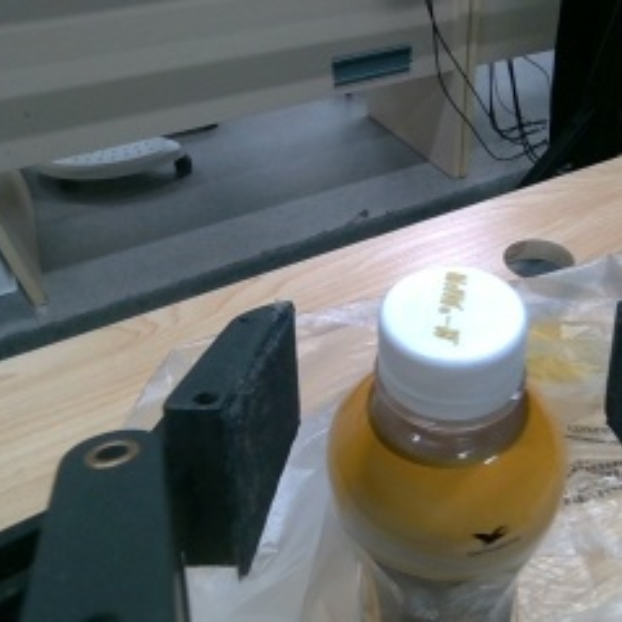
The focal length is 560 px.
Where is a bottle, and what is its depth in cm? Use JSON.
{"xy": [444, 439], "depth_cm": 11.3}
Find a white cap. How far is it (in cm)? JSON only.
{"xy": [452, 317], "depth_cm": 10.8}
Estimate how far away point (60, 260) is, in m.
1.422
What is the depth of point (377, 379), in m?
0.121
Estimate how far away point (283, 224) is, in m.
1.525
